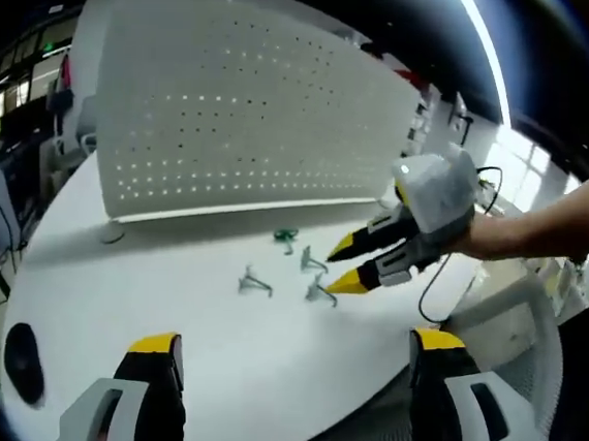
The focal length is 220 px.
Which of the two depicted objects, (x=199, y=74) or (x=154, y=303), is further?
(x=199, y=74)

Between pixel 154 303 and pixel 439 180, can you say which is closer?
pixel 439 180

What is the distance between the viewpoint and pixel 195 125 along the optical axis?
289 mm

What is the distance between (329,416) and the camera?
14.5 centimetres

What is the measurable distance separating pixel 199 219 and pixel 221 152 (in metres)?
0.123

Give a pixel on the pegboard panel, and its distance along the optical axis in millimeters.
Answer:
(239,124), 325 millimeters

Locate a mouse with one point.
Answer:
(20, 350)

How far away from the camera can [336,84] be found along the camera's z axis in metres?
0.362

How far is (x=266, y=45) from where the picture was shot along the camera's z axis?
0.263 meters

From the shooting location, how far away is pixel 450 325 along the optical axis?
0.270 meters

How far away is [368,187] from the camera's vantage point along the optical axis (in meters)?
0.595

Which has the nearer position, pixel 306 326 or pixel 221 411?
pixel 221 411

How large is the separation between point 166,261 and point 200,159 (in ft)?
0.553

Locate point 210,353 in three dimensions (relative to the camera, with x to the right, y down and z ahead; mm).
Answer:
(-85, 132, 179)

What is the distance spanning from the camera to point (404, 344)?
0.232m

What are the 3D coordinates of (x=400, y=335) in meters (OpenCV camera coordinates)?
(0.146, 0.155, 0.246)

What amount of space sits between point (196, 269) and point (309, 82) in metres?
0.355

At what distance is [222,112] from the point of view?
29.9cm

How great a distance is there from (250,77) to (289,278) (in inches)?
12.21
